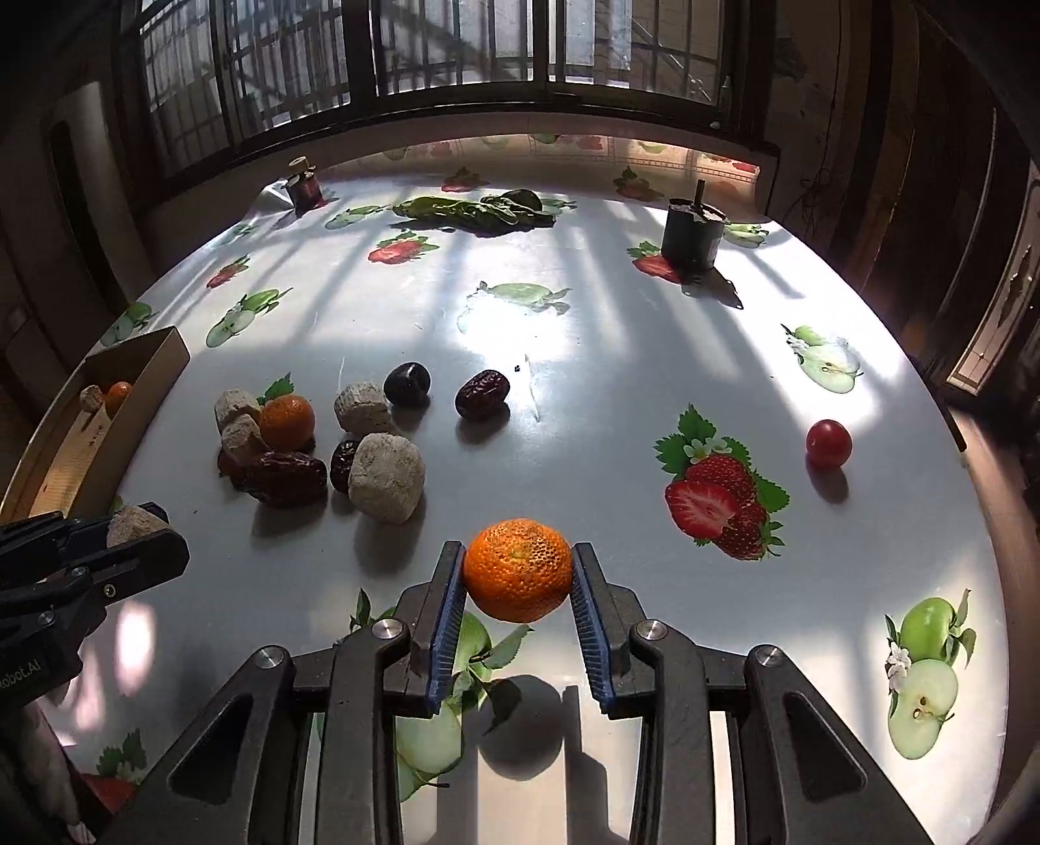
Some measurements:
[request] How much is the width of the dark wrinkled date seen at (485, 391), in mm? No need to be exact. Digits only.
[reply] 21
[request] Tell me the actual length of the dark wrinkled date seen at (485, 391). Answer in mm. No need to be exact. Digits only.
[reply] 32
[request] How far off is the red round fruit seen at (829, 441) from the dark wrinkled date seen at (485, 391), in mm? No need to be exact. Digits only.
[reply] 197
